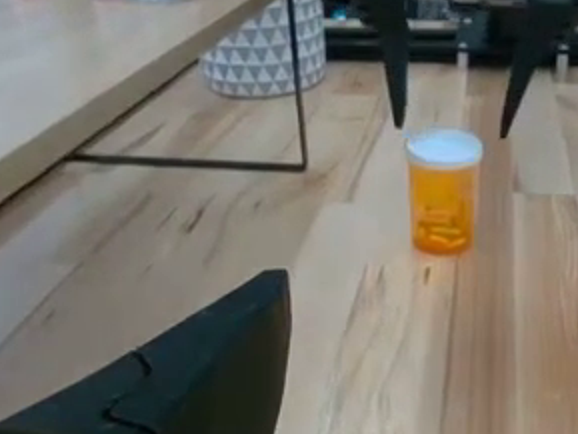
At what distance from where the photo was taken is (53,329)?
0.369m

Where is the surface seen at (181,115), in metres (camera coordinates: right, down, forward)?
(-0.099, -0.097, 0.627)

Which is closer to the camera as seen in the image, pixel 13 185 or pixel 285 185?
pixel 13 185

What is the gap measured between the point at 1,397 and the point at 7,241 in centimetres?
15.3

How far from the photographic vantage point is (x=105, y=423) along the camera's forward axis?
0.206 ft

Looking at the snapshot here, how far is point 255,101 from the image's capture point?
0.644m

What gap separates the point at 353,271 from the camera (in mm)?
386

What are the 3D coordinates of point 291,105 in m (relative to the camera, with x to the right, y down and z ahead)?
(0.004, -0.108, 0.626)

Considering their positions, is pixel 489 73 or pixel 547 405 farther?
pixel 489 73

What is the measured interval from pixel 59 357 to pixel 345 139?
294 mm

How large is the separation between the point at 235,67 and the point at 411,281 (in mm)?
348

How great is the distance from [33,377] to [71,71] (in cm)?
15.6

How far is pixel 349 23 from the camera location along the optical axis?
0.781 meters

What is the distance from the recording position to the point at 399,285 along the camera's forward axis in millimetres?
369

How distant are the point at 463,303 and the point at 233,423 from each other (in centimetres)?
28.6

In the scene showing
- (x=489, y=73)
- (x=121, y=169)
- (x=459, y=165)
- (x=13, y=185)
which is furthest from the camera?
(x=489, y=73)

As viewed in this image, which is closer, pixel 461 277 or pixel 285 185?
pixel 461 277

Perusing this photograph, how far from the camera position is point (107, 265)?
1.371 ft

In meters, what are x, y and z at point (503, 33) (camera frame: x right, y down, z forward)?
(0.234, -0.201, 0.675)

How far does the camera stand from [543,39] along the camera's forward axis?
0.336 m

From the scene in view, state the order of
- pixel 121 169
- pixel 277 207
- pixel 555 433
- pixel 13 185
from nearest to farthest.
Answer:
1. pixel 13 185
2. pixel 555 433
3. pixel 277 207
4. pixel 121 169

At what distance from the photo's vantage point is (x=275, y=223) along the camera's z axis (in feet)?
1.446

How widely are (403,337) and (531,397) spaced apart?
7.1 cm
